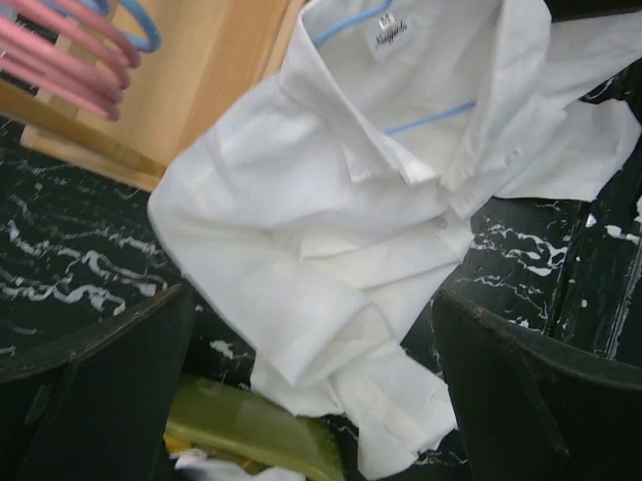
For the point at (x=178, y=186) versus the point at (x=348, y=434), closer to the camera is the point at (x=178, y=186).
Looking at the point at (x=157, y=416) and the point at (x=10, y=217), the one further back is the point at (x=10, y=217).
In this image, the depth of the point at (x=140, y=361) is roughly 10.4 cm.
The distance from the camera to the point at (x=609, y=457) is 6.1 cm.
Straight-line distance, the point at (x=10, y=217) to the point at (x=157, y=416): 48.4 cm.
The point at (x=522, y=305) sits 46.0 cm from the camera.
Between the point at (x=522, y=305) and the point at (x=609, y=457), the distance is 44.2 cm.
